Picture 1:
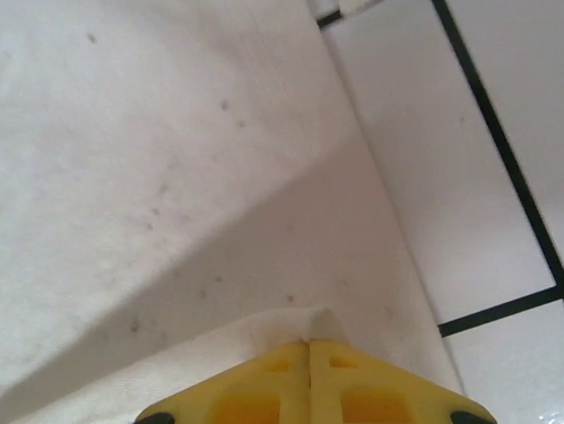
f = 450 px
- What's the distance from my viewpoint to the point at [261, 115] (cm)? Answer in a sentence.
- It's about 14.1 cm away.
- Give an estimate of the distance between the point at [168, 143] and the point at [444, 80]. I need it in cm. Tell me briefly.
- Looks like 8.9 cm.
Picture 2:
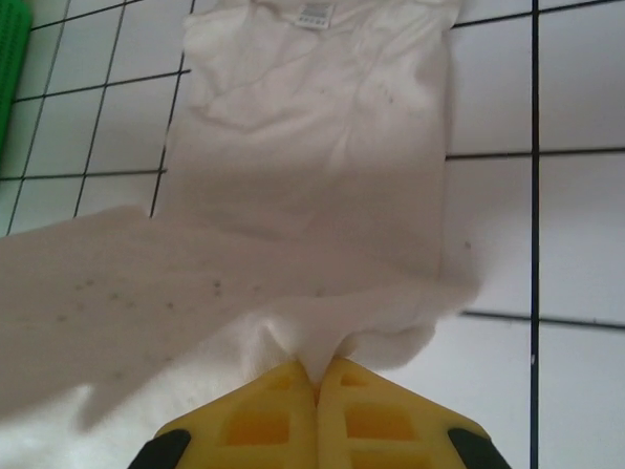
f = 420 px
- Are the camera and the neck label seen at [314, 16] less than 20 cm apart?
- Nope
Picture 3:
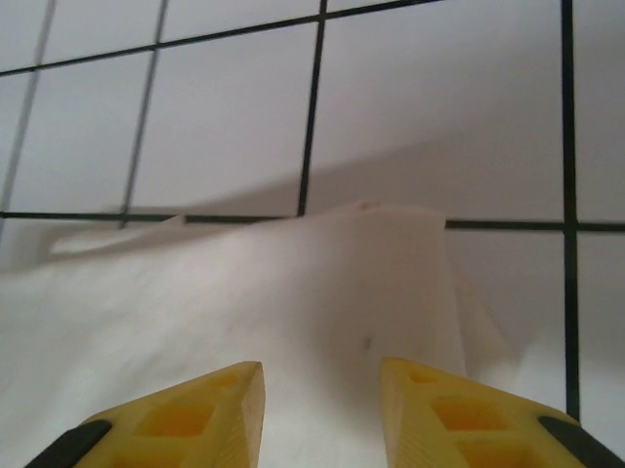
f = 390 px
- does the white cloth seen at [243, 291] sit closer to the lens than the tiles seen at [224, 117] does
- Yep
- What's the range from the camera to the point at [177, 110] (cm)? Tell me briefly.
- Maybe 20.2 cm.
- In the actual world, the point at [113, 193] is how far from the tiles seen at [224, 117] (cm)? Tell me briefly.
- Roughly 7.4 cm.
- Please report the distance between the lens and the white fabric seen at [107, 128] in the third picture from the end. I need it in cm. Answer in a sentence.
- The depth is 15.6 cm.
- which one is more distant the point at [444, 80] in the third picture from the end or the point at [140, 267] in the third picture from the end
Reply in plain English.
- The point at [140, 267] in the third picture from the end, I'd say.
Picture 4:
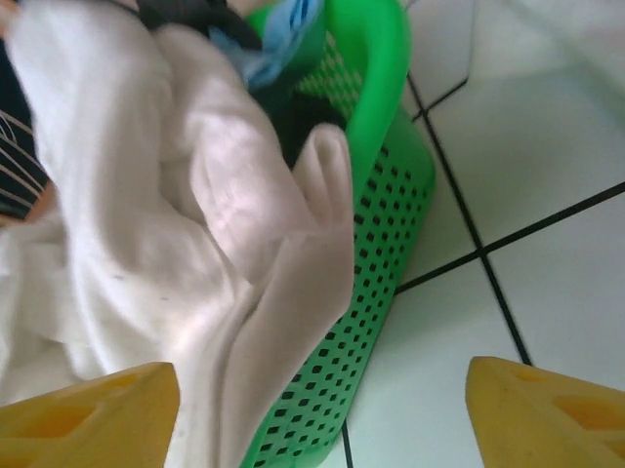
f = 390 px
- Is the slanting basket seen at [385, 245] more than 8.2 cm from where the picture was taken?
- Yep
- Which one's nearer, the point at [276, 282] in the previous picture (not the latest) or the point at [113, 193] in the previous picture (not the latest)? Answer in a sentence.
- It looks like the point at [276, 282] in the previous picture (not the latest) is nearer.
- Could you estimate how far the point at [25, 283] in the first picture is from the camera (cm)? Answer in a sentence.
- Its depth is about 16.9 cm.
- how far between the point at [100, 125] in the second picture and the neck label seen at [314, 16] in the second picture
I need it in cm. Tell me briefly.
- Looks like 24.2 cm.
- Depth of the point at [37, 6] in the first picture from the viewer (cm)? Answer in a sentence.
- It's roughly 16.0 cm from the lens.
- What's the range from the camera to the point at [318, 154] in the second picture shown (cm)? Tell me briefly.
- Approximately 31.0 cm.
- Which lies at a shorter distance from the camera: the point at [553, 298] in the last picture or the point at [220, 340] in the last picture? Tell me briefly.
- Going with the point at [220, 340] in the last picture.
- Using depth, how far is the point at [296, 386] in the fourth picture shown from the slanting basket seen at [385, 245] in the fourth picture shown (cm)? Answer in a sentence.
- My estimate is 7.1 cm.
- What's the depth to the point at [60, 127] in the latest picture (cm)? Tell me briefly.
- 14.8 cm from the camera.
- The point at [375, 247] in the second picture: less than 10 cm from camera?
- Nope
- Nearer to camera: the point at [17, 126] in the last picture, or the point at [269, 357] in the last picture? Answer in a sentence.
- The point at [269, 357] in the last picture is in front.
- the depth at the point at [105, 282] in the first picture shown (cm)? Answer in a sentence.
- Its depth is about 16.0 cm.
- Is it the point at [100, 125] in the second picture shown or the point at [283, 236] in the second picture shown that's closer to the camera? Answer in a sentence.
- The point at [283, 236] in the second picture shown is the nearer one.
